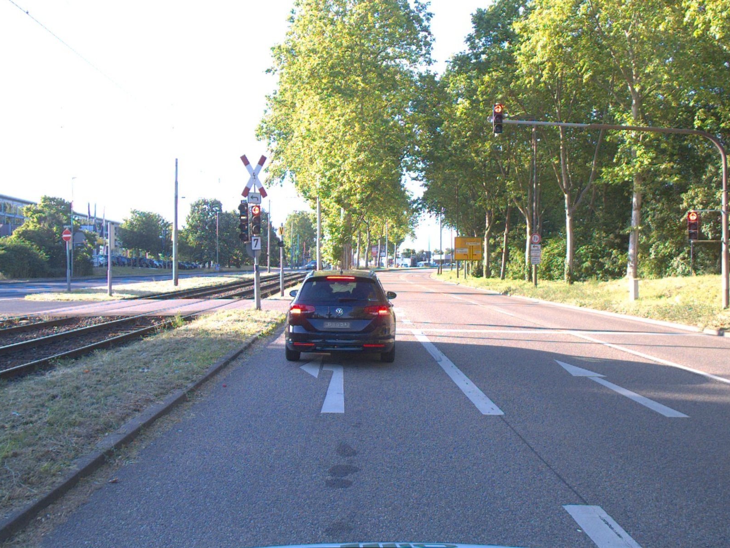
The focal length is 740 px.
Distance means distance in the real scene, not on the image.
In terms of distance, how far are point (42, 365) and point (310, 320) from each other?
13.6ft

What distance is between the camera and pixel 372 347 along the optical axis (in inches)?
440

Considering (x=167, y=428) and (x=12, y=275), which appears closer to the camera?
(x=167, y=428)

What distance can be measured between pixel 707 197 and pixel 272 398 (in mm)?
31426

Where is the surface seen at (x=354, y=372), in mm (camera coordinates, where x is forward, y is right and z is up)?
(11006, -154, -1402)

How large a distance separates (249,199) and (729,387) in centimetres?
1502

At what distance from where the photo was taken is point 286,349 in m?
13.8

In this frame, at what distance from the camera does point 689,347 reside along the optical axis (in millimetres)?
14953

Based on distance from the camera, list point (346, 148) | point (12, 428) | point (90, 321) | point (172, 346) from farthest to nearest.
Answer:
1. point (346, 148)
2. point (90, 321)
3. point (172, 346)
4. point (12, 428)

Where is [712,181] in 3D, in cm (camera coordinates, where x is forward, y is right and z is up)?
(3545, 1669, 424)

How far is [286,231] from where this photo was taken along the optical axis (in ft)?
112

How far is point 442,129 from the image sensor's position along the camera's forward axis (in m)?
56.9

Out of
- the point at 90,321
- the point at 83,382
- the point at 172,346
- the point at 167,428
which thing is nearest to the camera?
the point at 167,428

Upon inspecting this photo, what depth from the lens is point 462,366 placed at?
11847mm

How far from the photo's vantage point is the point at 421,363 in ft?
39.6

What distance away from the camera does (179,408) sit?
7.89 meters

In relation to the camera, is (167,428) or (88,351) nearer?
(167,428)

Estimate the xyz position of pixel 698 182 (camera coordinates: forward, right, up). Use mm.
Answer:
(40587, 18330, 4786)

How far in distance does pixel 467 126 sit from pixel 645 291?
25565 mm

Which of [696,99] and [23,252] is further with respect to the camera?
[23,252]

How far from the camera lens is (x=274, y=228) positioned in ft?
113

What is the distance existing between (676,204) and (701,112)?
22.5ft

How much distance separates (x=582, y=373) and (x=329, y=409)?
476cm
